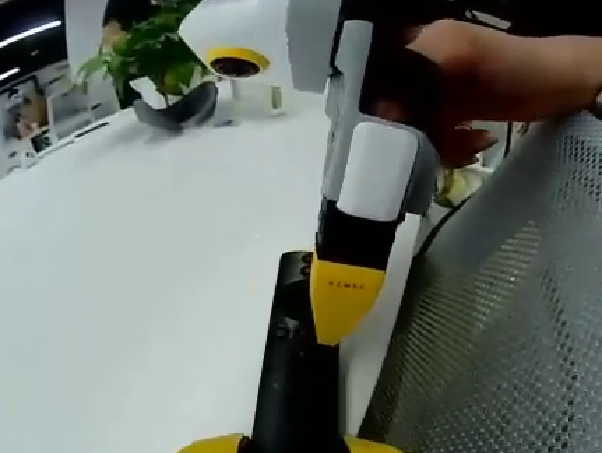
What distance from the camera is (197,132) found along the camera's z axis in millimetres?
510

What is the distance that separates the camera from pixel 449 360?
4.93 inches

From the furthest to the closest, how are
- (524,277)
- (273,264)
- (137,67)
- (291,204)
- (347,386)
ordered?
1. (137,67)
2. (291,204)
3. (273,264)
4. (347,386)
5. (524,277)

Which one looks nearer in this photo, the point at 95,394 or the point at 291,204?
the point at 95,394

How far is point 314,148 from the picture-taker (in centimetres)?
41.3

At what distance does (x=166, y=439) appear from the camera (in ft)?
0.340

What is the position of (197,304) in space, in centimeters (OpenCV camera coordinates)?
(-6.7, 4.8, 17.8)

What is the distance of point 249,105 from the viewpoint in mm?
557

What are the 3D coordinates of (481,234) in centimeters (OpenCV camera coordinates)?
(10.8, 0.0, 15.4)

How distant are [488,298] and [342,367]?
0.085 meters

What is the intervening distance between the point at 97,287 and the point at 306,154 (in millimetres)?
297

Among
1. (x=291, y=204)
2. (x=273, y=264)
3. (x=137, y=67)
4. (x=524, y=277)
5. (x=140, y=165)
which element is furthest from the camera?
(x=137, y=67)

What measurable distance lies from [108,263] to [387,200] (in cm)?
22.8

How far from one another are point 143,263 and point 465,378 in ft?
0.765

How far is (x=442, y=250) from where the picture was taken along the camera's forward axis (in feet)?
0.619

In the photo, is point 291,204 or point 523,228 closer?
point 523,228

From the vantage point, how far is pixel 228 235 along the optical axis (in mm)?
240

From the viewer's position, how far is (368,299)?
0.391ft

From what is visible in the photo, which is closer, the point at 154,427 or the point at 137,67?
the point at 154,427

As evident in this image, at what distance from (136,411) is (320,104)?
0.716 m

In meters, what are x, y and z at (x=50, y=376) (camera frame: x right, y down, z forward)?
(-0.165, 0.086, 0.122)

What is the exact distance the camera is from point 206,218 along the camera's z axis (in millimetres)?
262

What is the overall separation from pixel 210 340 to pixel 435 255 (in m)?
0.161
